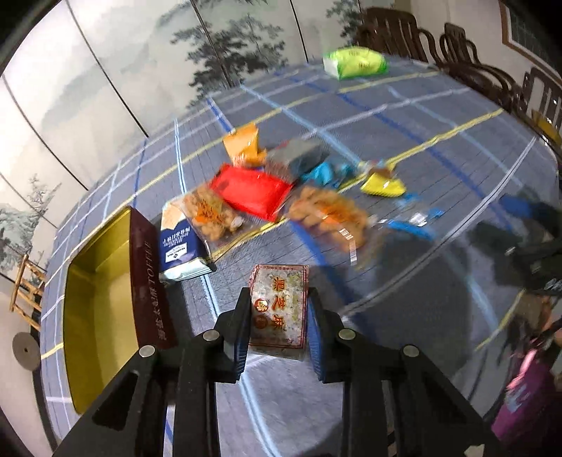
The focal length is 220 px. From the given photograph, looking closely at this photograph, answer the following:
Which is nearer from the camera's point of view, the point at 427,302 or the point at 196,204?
the point at 427,302

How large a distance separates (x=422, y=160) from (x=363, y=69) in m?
0.315

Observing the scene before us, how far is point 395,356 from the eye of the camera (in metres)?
0.062

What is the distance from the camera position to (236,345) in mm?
71

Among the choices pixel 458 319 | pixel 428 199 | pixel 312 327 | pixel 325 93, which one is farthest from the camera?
pixel 325 93

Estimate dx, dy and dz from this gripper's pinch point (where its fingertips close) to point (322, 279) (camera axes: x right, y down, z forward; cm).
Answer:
(3.5, -0.2, 4.0)

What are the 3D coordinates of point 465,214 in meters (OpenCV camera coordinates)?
(0.187, -0.025, 0.158)

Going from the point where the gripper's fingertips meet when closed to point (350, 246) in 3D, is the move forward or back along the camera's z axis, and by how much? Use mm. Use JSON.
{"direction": "forward", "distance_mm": 38}

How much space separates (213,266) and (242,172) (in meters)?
0.114

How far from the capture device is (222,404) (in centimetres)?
13.4

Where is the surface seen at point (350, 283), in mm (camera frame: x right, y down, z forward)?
(55, 35, 162)

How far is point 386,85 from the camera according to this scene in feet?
1.062

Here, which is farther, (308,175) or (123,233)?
(123,233)

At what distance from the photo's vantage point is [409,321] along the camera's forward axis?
0.133m

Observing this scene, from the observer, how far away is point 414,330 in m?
0.128

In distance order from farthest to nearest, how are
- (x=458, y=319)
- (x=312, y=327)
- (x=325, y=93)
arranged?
(x=325, y=93) → (x=458, y=319) → (x=312, y=327)

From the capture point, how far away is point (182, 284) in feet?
0.665

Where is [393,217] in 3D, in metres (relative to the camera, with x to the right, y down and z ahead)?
(0.105, -0.020, 0.180)

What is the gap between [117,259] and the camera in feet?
0.827

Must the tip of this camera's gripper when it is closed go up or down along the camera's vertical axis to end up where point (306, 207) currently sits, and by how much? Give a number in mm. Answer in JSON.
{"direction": "up", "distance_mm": 62}

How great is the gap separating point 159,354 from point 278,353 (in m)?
0.057

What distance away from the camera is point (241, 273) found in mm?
192

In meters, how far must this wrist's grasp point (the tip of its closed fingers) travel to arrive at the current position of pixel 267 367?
0.065

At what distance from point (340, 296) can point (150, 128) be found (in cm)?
115.5

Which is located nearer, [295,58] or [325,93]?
[325,93]

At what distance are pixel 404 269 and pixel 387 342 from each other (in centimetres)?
6.0

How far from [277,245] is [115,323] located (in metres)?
0.228
